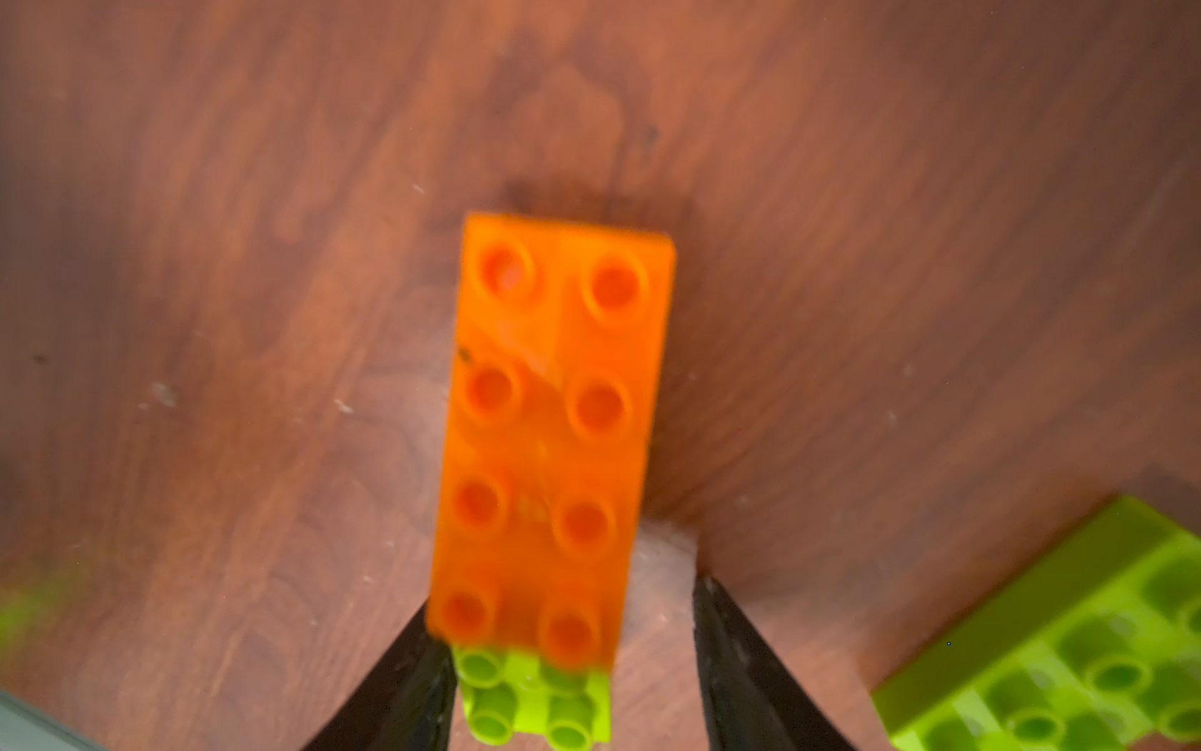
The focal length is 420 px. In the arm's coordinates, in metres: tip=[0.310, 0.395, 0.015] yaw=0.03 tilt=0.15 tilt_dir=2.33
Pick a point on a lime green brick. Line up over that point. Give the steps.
Lime green brick: pixel (1069, 668)
Going straight down, the gripper lands at: (588, 592)
Error right in the picture ≈ 0.086 m
Error up in the picture ≈ 0.009 m (measured parallel to the ground, though from here the point appears below the landing spot)
Picture right, in the arm's axes = (cos(yaw), sin(yaw)) = (cos(0.03), sin(0.03)) = (1.000, 0.030)
Picture up, in the arm's axes = (-sin(yaw), cos(yaw)) = (-0.030, 1.000)
Move = error right · picture right + error up · picture up = 0.086 · (1.000, 0.030) + 0.009 · (-0.030, 1.000) = (0.086, 0.012) m
Target = tip + move = (0.310, 0.395) + (0.086, 0.012) = (0.396, 0.407) m
Distance to move = √(0.086² + 0.012²) = 0.087 m
Lined up already (within 0.02 m)? 0.087 ≥ 0.02, so no
